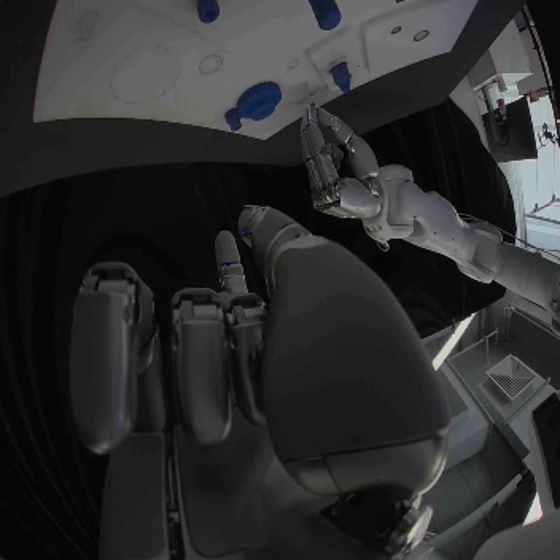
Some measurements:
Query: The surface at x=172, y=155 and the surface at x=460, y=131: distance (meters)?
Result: They're about 1.65 m apart.
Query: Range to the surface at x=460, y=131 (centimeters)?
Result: Estimated at 98 cm.
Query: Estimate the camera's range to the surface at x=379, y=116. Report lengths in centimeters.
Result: Close to 53 cm.
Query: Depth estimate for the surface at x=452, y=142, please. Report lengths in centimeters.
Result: I'd say 99 cm.
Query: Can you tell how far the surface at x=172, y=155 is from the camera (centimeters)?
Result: I'd estimate 29 cm.
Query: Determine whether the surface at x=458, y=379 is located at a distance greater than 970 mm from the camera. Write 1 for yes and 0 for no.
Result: 1
